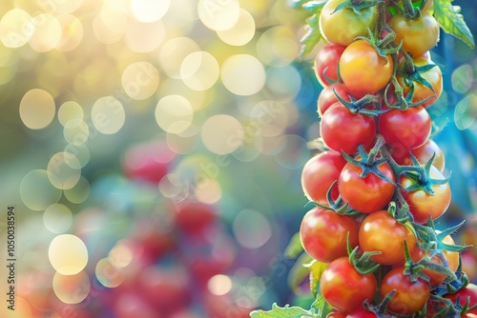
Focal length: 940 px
is the ripe cherry tomato @ <327, 234> thinner than 0.05 metres across
A) No B) Yes
-> B)
